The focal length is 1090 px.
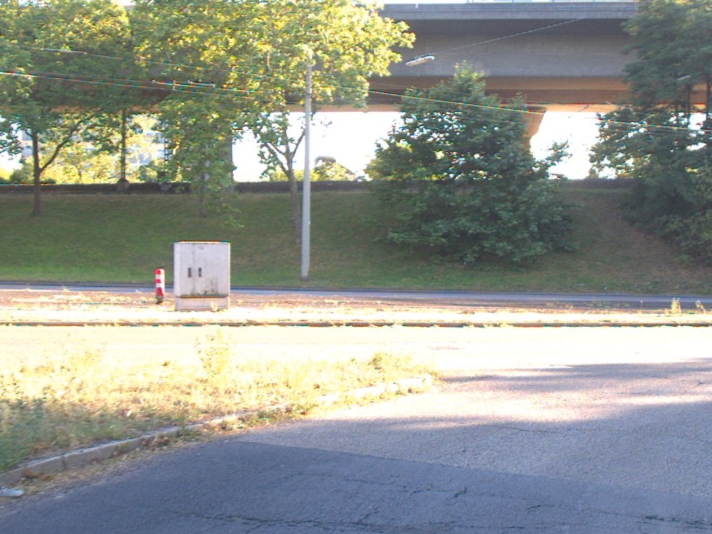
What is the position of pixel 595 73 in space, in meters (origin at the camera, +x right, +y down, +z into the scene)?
(14.60, -11.27, 66.79)

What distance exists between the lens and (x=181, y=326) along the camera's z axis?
20839 mm

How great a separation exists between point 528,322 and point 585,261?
2988cm

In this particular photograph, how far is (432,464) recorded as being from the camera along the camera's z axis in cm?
864

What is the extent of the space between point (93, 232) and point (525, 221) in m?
21.8

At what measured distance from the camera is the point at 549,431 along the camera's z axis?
34.7 feet

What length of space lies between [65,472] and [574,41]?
206ft

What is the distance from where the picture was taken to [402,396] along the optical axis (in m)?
12.7

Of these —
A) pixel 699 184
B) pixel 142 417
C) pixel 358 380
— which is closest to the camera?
pixel 142 417

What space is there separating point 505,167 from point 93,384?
1663 inches

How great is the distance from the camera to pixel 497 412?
11.8 m

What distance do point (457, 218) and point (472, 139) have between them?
360cm

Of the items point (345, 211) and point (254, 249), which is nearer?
point (254, 249)

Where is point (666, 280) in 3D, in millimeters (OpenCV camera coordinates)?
(14883, 621, 52632)

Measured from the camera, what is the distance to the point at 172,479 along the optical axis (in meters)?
7.65

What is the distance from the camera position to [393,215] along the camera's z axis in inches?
2309

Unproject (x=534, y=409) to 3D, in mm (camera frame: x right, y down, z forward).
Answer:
(1982, 1510, 12147)

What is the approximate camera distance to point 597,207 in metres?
58.6

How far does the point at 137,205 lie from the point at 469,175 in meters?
19.3

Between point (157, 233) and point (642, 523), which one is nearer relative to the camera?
point (642, 523)

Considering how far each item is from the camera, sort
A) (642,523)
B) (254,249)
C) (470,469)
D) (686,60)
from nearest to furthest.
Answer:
(642,523), (470,469), (254,249), (686,60)

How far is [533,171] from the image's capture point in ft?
186

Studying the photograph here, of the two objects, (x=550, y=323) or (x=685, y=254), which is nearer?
(x=550, y=323)
